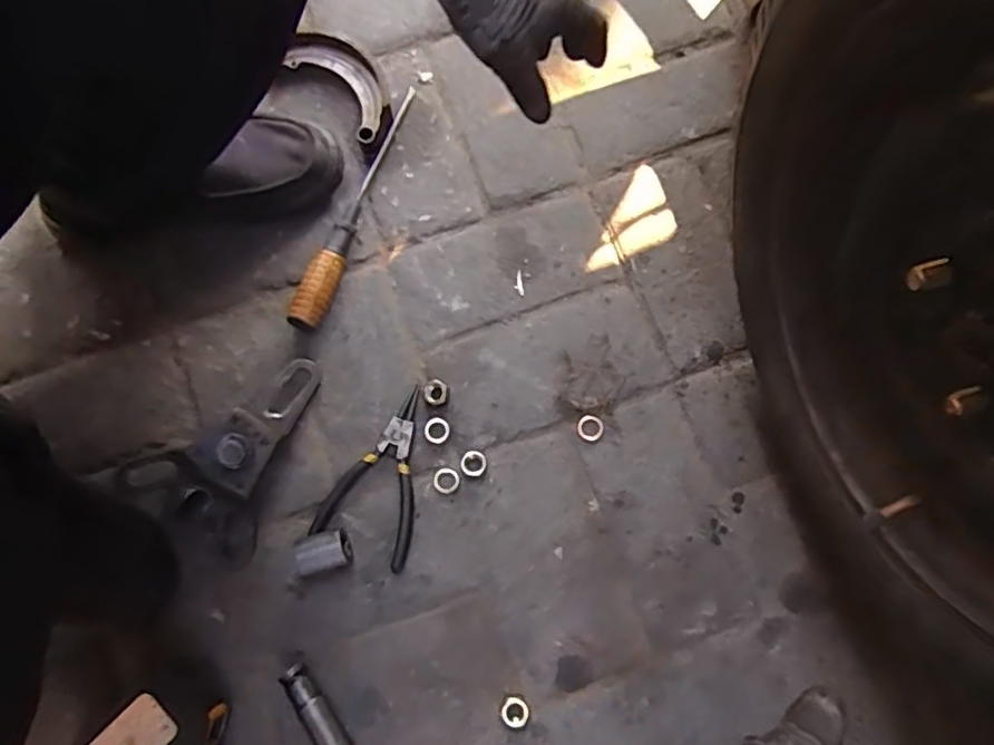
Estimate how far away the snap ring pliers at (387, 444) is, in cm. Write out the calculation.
Edge pixels: (417, 385), (396, 574)
Actual size parallel to the image plane ≈ 15.7 cm
Size in the image = √((417 − 396)² + (574 − 385)²) = 190 px
Focal length ≈ 690 px
Distance from the camera = focal length × actual size / size in the image = 690 × 15.7 / 190 = 57.0 cm
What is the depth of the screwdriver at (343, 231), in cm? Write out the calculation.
Edge pixels: (412, 86), (299, 328)
Actual size parallel to the image plane ≈ 24.0 cm
Size in the image = √((412 − 299)² + (328 − 86)²) = 267 px
Distance from the camera = focal length × actual size / size in the image = 690 × 24.0 / 267 = 62.0 cm
